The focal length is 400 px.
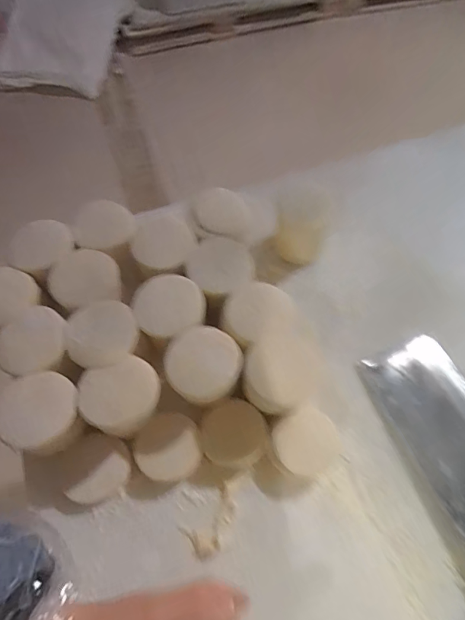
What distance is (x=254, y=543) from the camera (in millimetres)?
388

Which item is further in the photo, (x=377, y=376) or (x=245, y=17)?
(x=245, y=17)

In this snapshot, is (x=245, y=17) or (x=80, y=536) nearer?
(x=80, y=536)

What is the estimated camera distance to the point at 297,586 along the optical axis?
0.377m

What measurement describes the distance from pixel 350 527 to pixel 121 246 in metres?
0.365

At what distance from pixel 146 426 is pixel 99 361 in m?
0.083

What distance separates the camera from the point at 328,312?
489mm

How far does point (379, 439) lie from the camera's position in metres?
0.435

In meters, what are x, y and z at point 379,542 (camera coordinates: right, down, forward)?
(0.143, 0.225, 0.390)

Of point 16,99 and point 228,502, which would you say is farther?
point 16,99

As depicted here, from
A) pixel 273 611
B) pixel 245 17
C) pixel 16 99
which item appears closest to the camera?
pixel 273 611

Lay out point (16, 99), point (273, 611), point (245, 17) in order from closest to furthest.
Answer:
point (273, 611)
point (245, 17)
point (16, 99)

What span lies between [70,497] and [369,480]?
0.978 feet

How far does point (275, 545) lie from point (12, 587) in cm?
23.3

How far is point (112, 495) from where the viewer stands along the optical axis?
15.62 inches

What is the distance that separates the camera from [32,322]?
0.396 metres

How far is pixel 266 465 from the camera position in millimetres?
395

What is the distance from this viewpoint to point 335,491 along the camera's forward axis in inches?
15.91

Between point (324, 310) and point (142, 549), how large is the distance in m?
0.319

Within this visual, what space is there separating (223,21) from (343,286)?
4.191 ft

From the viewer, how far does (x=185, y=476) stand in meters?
0.399

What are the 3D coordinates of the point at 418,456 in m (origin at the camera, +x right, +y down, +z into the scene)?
(0.197, 0.156, 0.427)

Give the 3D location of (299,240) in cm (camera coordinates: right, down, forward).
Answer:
(8.4, -8.8, 50.7)
